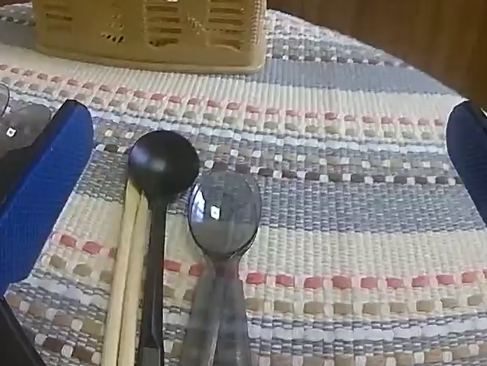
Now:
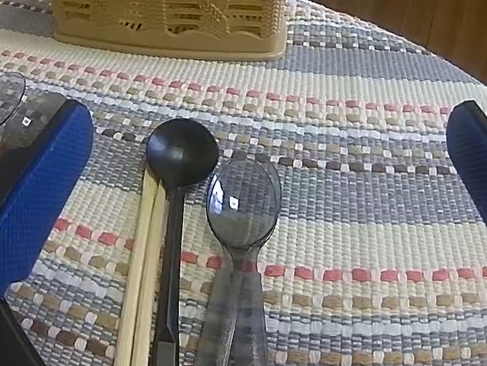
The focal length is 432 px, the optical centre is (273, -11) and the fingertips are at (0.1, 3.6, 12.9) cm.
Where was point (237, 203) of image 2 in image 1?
[218, 212]
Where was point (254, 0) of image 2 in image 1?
[234, 14]
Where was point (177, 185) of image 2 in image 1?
[160, 195]
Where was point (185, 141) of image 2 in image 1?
[167, 152]
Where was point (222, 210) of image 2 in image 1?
[204, 220]
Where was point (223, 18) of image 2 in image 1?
[204, 31]
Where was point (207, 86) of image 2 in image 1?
[187, 98]
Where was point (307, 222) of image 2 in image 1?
[288, 231]
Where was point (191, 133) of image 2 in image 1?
[172, 144]
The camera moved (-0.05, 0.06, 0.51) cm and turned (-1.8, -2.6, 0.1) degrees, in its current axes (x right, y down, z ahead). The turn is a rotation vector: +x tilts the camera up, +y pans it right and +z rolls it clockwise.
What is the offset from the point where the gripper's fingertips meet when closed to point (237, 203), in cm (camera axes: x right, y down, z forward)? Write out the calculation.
In image 1: (218, 212)
Lens distortion: too large to triangulate
Depth by eye ≈ 19.1 cm
Right of the camera ≈ -1.8 cm
Down from the camera ≈ 10.4 cm
Offset = (right, down, depth) - fingertips = (-1.8, 10.4, 19.1) - (0.1, 3.6, 12.9) = (-1.9, 6.8, 6.2) cm
Between the fingers? no
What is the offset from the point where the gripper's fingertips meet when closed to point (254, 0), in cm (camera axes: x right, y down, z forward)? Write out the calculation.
In image 1: (234, 14)
Lens distortion: small
Corrected for the turn = (234, 14) rotated by (1.8, 2.6, -0.1) degrees = (254, 0)
Parallax in x = 254 - 254 = 0 px, too small to triangulate
Depth by eye ≈ 29.1 cm
Right of the camera = (x - centre x) · depth / focal length = (254 - 273) · 29.1 / 432 = -1.3 cm
Down from the camera = (y - centre y) · depth / focal length = (0 - (-11)) · 29.1 / 432 = 0.7 cm
Offset = (right, down, depth) - fingertips = (-1.3, 0.7, 29.1) - (0.1, 3.6, 12.9) = (-1.4, -2.9, 16.2) cm
Between the fingers? no
